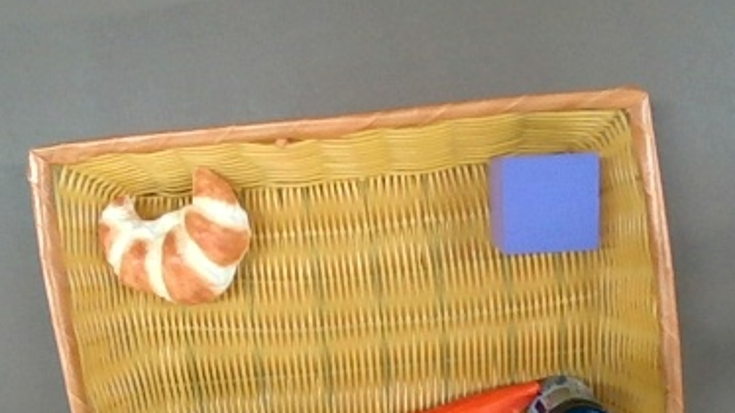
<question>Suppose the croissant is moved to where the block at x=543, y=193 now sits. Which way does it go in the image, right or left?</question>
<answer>right</answer>
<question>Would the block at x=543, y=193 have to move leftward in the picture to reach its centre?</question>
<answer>yes</answer>
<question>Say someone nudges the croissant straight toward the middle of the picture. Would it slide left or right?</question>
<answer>right</answer>
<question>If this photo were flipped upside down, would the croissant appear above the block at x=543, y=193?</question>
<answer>yes</answer>
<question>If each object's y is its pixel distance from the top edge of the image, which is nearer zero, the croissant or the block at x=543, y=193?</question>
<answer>the block</answer>
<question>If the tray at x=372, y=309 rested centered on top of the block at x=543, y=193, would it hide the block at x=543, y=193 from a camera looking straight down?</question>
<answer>yes</answer>
